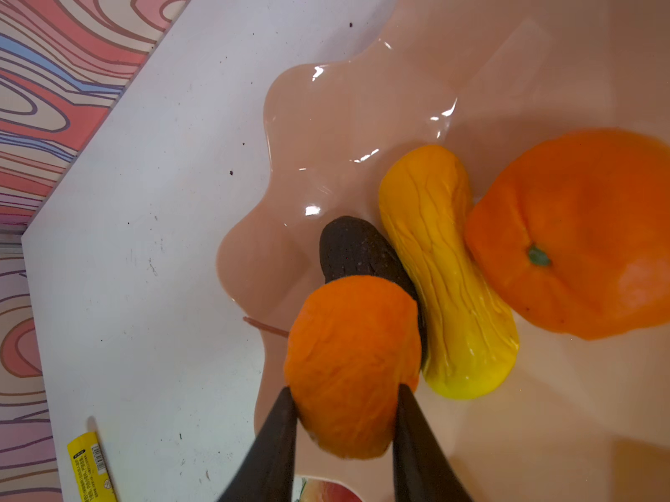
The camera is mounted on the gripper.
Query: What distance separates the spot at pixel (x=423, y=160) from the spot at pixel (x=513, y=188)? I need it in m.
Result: 0.047
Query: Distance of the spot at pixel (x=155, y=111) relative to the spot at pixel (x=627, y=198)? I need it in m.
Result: 0.393
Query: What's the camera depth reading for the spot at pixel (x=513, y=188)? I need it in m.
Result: 0.102
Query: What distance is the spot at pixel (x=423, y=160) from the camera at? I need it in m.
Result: 0.138
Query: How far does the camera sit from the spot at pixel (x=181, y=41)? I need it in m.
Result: 0.297
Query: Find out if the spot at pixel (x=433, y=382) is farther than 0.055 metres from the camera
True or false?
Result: true
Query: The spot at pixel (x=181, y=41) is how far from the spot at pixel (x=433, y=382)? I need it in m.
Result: 0.378
